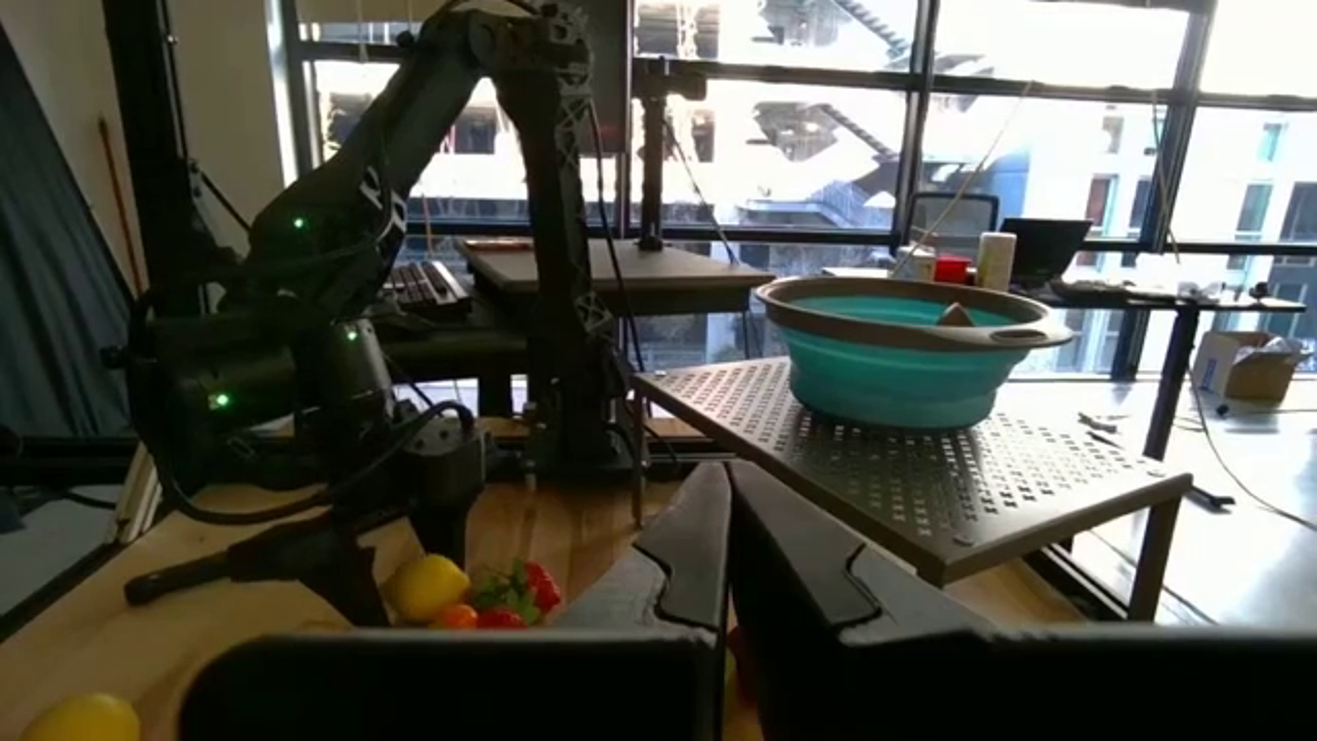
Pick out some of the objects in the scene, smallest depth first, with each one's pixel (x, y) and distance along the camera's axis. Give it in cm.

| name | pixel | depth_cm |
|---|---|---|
| perforated metal rack | [953, 505] | 34.3 |
| teal collapsible colander | [865, 350] | 39.8 |
| red strawberry | [544, 585] | 46.4 |
| red cup | [951, 270] | 220.2 |
| black laptop | [1044, 248] | 247.2 |
| cardboard box | [1219, 367] | 349.8 |

